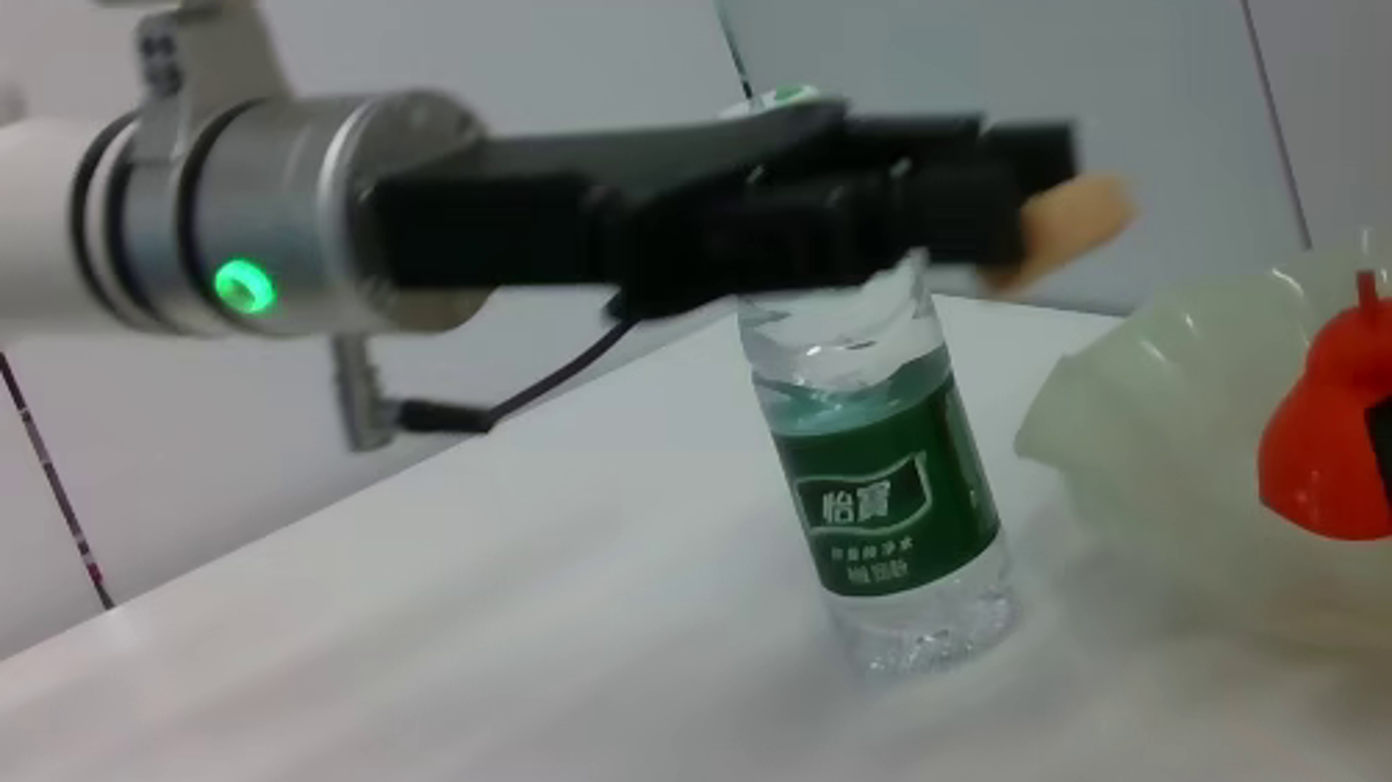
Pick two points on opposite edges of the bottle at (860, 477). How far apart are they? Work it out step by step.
Real size ≈ 5.7 cm
Edges: (794, 498), (974, 444)
Size in the image = √((974 - 794)² + (498 - 444)²) = 188 px
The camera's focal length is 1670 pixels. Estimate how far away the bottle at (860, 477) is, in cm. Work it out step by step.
Distance = focal length × real size / size in the image = 1670 × 5.7 / 188 = 50.6 cm
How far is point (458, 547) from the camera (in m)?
0.742
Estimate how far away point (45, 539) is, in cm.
79.8
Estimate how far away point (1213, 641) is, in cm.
48.4
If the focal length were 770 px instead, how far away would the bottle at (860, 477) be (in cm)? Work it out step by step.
Distance = focal length × real size / size in the image = 770 × 5.7 / 188 = 23.3 cm
